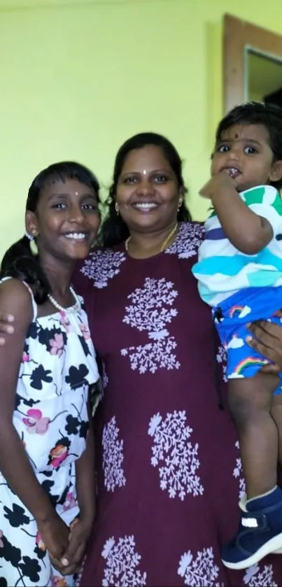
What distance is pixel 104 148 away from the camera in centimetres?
201

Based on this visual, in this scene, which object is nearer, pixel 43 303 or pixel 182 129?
pixel 43 303

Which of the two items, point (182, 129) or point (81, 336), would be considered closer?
point (81, 336)

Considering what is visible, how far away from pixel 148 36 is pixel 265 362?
1434 mm

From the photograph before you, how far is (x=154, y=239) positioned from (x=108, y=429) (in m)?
0.49

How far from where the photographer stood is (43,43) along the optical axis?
6.42 feet

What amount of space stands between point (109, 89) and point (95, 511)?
1.45 m

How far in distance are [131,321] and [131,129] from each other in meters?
1.02

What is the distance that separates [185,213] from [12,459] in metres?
0.81

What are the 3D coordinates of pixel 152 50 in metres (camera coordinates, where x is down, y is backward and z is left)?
(-0.90, -2.03, -0.04)

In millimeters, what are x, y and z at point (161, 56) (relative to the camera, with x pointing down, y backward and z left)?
(-881, -2033, -78)

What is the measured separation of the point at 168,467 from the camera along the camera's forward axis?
45.8 inches

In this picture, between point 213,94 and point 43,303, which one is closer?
point 43,303

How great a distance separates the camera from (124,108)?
2.02m

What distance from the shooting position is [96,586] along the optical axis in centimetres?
117

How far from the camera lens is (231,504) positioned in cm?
118

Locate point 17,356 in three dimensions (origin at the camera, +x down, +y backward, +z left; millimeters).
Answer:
(128, -1111, 250)

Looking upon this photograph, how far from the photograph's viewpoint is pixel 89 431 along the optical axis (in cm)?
129

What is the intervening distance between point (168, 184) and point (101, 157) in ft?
2.35

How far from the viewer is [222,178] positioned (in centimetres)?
114

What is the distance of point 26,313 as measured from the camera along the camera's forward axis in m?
1.13
